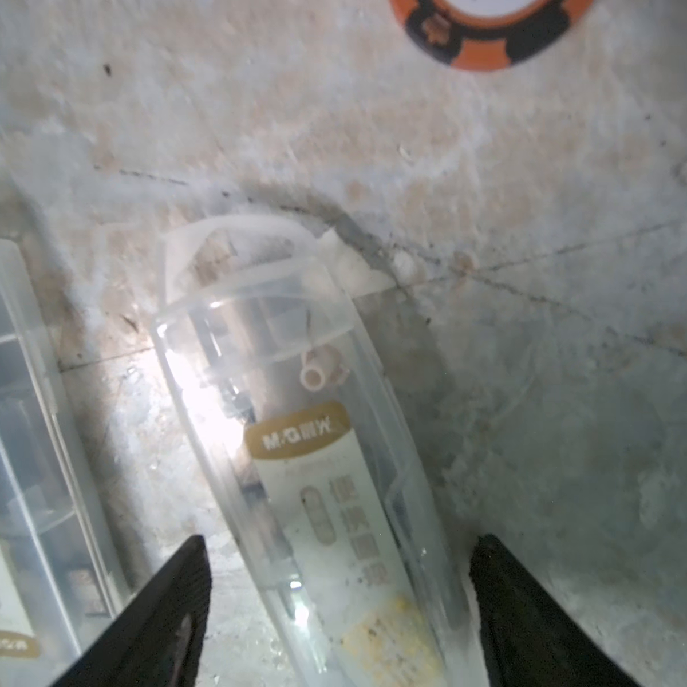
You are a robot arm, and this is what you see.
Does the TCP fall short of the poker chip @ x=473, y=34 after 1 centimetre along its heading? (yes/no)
yes
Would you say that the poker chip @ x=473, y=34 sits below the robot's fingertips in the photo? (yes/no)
No.
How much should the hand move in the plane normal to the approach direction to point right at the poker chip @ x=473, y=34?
It's 1.0 inches right and 4.1 inches up in the gripper's frame.
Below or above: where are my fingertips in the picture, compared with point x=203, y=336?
In the picture, the fingertips are below point x=203, y=336.
